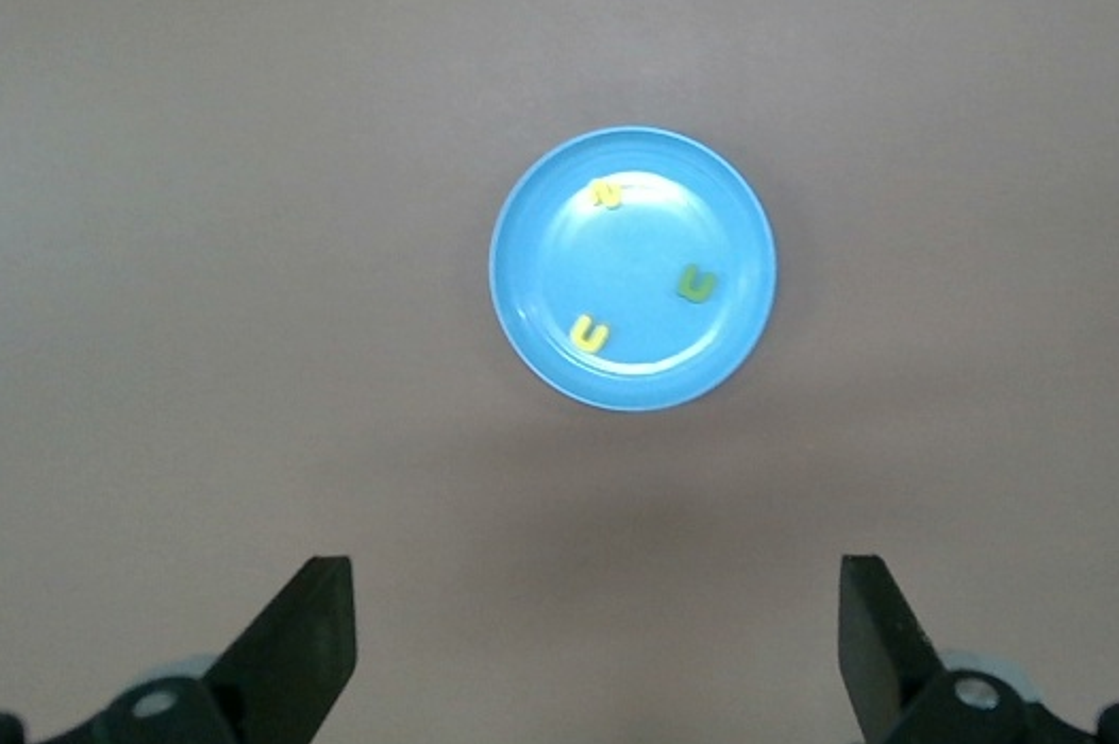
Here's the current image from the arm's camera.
Edge to edge, the blue plate located at (632,258) spans one hundred ninety-eight millimetres.
The depth of the blue plate located at (632,258) is five hundred ninety-one millimetres.
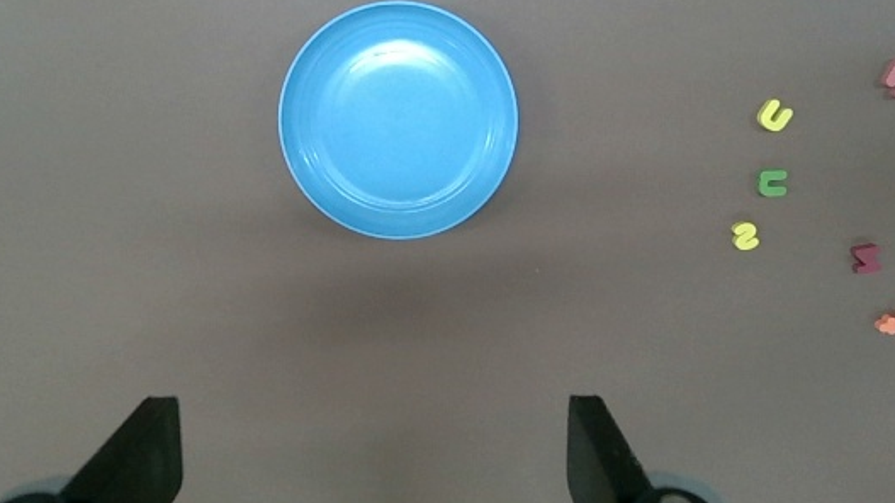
The depth of the blue plate located at (399,107) is five hundred sixty-two millimetres.
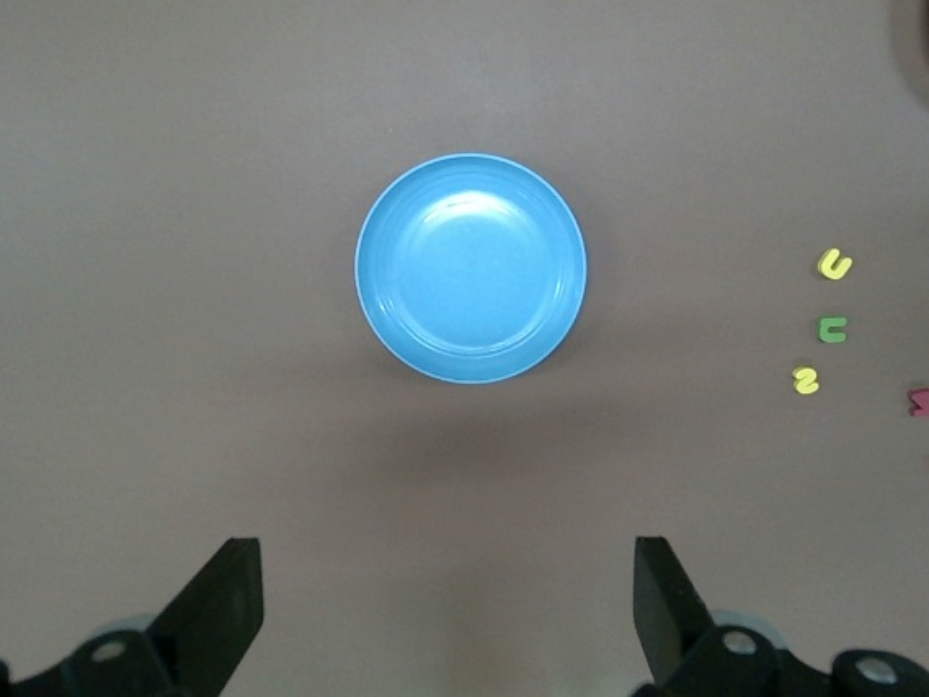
The depth of the blue plate located at (472,255) is five hundred fifty-nine millimetres.
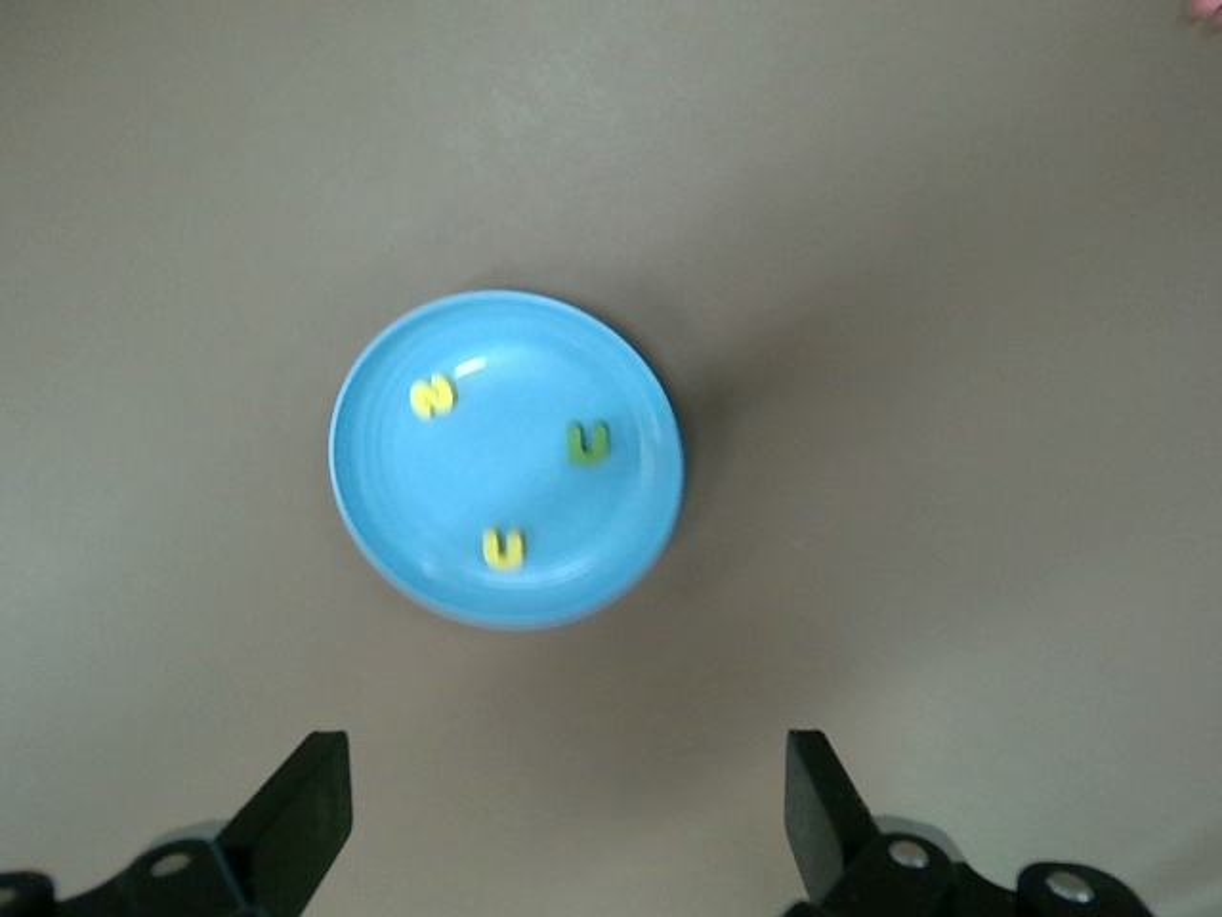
The depth of the blue plate located at (506,449) is four hundred thirty-three millimetres.
